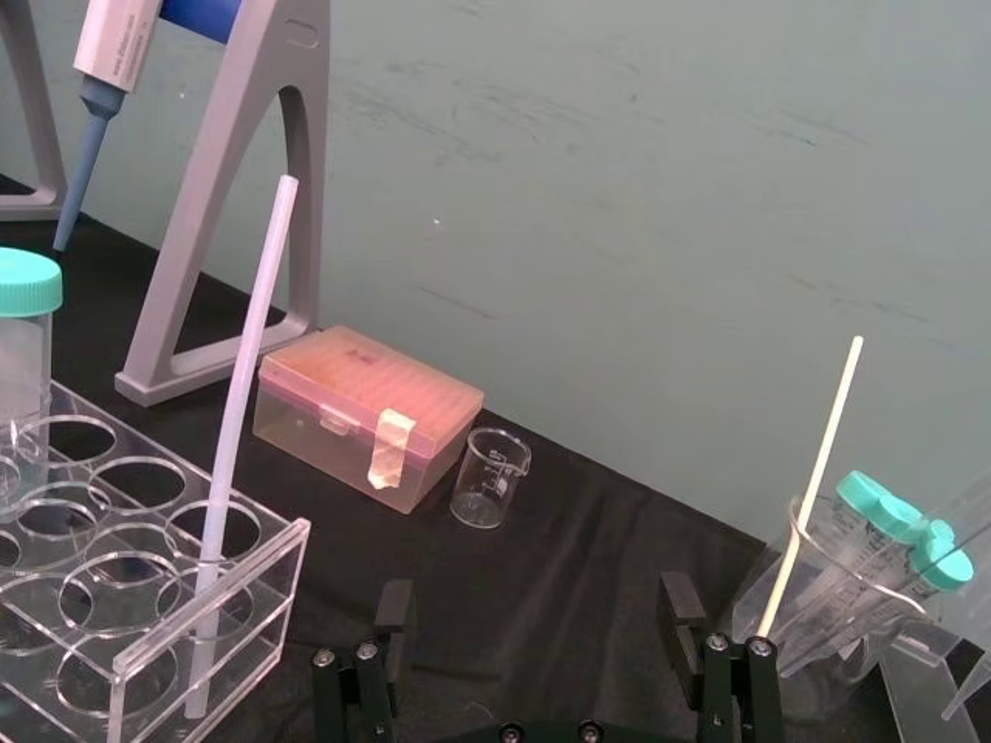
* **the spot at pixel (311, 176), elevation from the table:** 13.9 cm.
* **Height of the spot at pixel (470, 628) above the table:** 0.0 cm.
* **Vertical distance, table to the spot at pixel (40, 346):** 9.8 cm.
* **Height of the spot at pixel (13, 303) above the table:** 11.9 cm.
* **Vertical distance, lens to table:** 23.6 cm.
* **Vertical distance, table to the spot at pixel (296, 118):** 17.3 cm.
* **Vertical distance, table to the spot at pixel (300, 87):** 19.3 cm.
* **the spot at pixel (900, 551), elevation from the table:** 10.3 cm.
